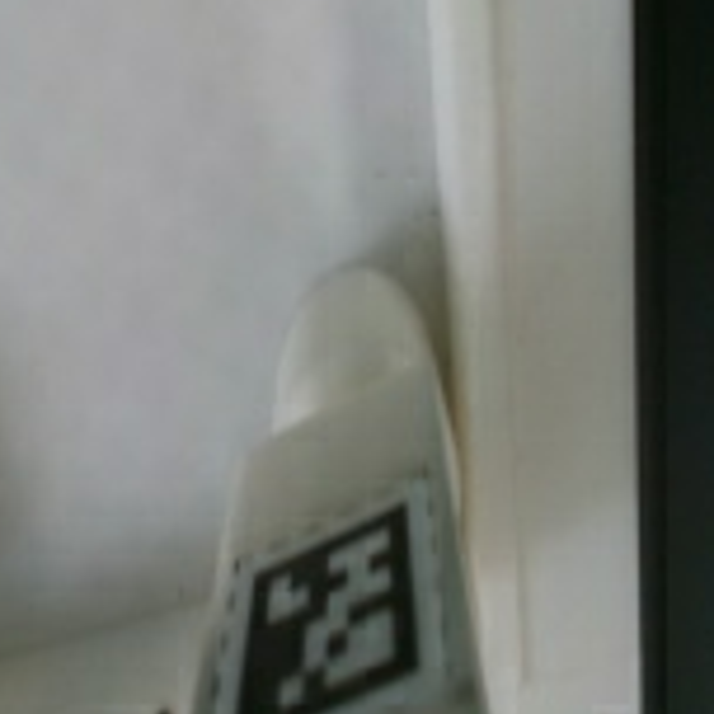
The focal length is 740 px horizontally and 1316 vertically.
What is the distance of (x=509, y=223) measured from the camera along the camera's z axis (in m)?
0.121

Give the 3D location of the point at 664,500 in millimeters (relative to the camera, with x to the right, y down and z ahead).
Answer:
(66, 17, 162)

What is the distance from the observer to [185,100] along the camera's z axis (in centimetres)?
13.9

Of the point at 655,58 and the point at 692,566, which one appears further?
the point at 692,566

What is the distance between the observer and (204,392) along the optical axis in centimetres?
15.0

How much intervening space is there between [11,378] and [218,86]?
0.176 ft

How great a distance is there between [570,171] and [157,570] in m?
0.095

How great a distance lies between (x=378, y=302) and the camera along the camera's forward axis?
0.138m

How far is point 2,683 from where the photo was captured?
0.153 meters

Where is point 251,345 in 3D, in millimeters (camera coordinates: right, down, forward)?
(-21, -1, 148)

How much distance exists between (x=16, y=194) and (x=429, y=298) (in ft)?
0.264

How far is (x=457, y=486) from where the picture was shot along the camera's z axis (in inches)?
5.29

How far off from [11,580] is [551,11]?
0.406 ft

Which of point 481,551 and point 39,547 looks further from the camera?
point 39,547

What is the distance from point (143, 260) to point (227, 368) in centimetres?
2.0

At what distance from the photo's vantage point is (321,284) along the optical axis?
0.146m

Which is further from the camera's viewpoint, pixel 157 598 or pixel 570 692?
pixel 157 598

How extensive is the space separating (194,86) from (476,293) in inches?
2.24

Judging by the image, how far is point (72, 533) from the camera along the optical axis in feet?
0.505

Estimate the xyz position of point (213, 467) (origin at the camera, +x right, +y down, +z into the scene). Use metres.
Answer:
(-0.030, 0.013, 0.153)

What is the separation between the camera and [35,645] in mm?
158
